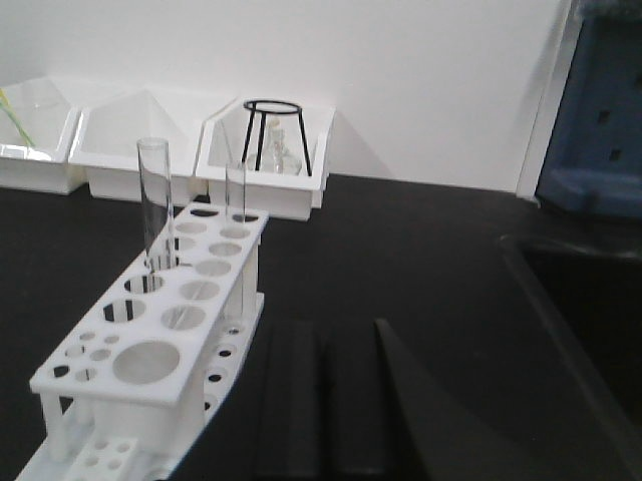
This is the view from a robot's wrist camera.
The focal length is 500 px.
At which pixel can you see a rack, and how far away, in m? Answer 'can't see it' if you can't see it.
column 149, row 363, 0.25 m

